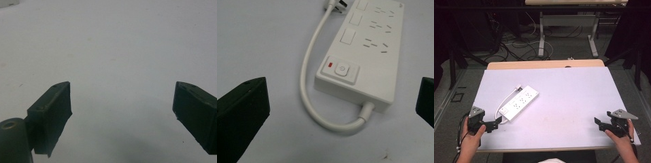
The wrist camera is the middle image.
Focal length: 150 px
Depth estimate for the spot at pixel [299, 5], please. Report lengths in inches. about 10.8 in
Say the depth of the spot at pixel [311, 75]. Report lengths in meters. about 0.191 m
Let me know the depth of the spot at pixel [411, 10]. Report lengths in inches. about 12.0 in
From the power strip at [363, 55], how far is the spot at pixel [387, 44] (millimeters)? about 45 mm
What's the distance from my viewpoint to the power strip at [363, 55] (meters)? about 0.184 m
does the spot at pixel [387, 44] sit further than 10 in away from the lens no
